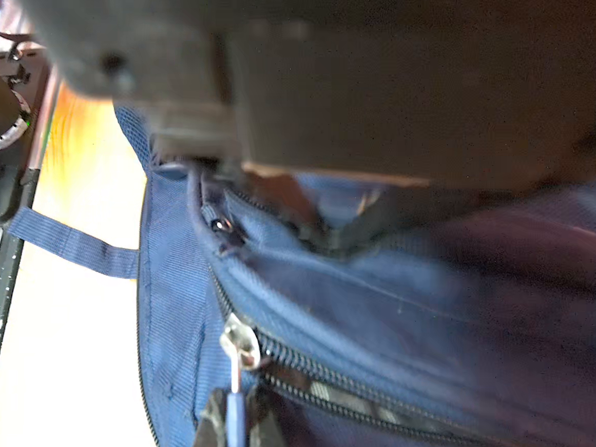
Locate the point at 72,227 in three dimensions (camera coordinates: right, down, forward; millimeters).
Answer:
(-198, 4, 273)

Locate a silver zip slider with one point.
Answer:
(238, 342)

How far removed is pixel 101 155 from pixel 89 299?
5.18 inches

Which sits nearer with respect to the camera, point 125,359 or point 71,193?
point 125,359

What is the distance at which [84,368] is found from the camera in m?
0.23

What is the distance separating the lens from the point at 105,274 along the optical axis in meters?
0.26

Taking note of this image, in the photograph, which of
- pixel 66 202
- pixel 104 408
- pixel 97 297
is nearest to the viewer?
pixel 104 408

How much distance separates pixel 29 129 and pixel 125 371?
24.6 cm

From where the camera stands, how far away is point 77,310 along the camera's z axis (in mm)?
249

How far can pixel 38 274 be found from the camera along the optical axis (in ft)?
0.84

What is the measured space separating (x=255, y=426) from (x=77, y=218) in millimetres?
277

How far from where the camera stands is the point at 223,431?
0.07 m

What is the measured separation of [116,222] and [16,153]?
5.09 inches

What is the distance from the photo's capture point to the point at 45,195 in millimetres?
283

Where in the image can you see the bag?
(396, 314)

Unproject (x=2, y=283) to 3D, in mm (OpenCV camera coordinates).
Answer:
(-245, 48, 250)

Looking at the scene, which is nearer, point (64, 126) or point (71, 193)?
point (71, 193)

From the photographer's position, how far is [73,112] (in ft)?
1.05

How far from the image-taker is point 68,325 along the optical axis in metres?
0.24
